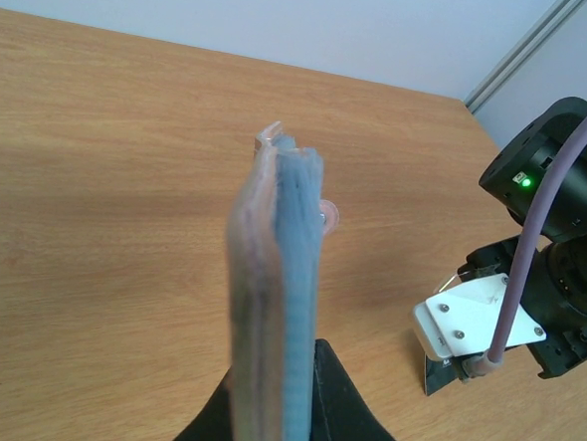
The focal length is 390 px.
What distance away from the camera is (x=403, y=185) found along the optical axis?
1.823ft

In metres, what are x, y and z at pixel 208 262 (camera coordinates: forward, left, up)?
(0.349, 0.077, -0.038)

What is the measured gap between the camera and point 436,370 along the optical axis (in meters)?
0.375

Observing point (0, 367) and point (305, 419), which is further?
point (0, 367)

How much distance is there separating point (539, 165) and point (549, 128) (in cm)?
2.0

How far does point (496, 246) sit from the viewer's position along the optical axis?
31.4cm

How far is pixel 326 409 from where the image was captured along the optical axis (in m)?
0.064

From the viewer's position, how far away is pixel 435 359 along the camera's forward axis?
0.271 m

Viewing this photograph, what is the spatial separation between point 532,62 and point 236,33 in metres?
0.583

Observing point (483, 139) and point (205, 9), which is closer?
point (205, 9)

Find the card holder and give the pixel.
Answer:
(276, 287)

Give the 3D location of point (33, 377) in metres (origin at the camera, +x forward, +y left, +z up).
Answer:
(0.244, 0.167, -0.101)

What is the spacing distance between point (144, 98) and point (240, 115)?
4.54 inches

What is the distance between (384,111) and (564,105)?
466mm

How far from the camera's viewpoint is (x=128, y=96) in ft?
1.408

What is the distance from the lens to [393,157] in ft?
1.934

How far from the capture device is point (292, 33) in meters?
0.582

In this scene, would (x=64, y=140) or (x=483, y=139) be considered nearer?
(x=64, y=140)
